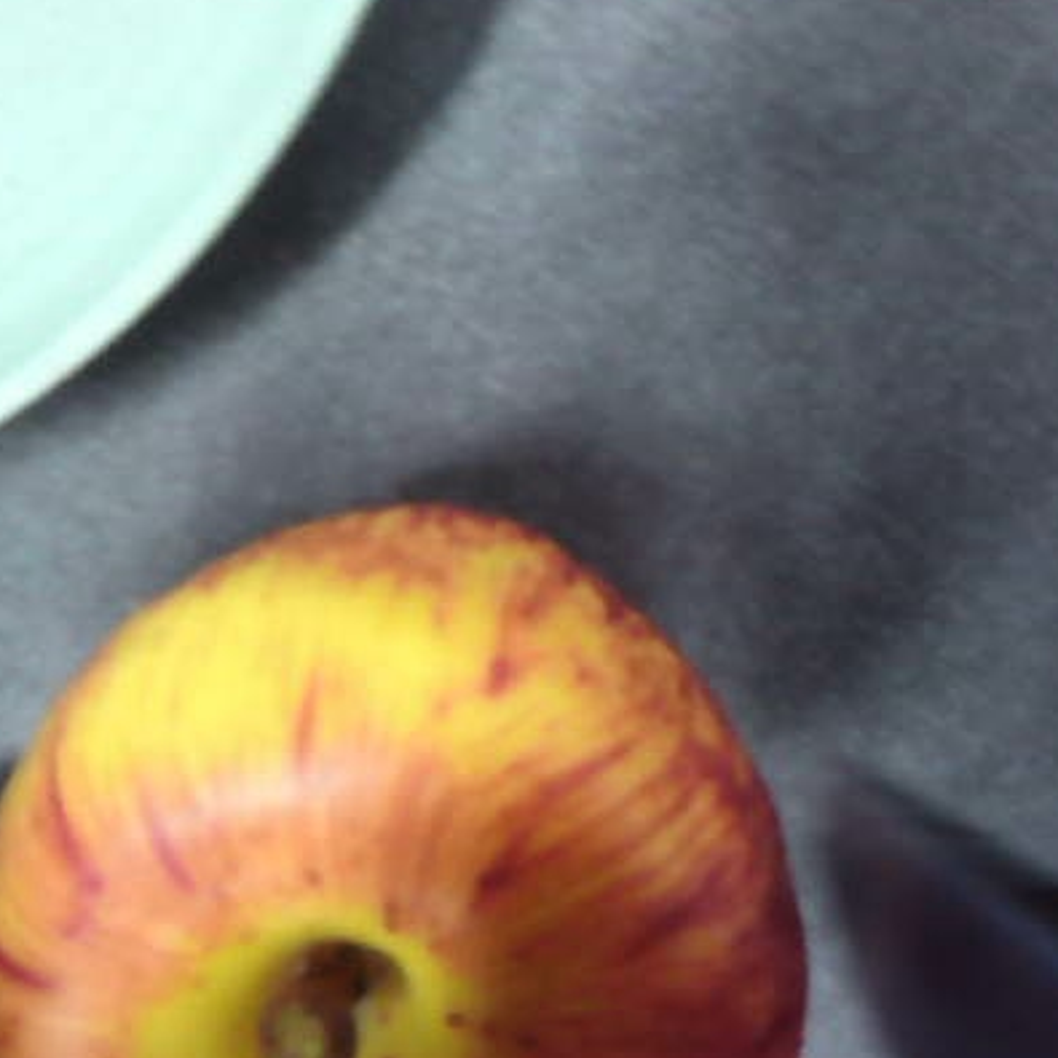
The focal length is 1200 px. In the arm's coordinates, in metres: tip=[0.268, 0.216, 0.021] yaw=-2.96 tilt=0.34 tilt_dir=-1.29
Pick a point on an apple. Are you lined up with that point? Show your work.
Apple: pixel (387, 804)
Going straight down, the gripper lands at: (430, 789)
Error right in the image ≈ -0.002 m
Error up in the image ≈ 0.011 m
Image right, in the arm's axes = (cos(yaw), sin(yaw)) = (cos(-2.96), sin(-2.96)) = (-0.984, -0.181)
Image up, in the arm's axes = (-sin(yaw), cos(yaw)) = (0.181, -0.984)
Move = error right × image right + error up × image up = -0.002 × (-0.984, -0.181) + 0.011 × (0.181, -0.984) = (0.004, -0.010) m
Goal = tip + move = (0.268, 0.216) + (0.004, -0.010) = (0.272, 0.206) m
Length of the move = √(0.004² + (-0.010)²) = 0.011 m
Lined up (within 0.02 m)? 0.011 < 0.02, so yes
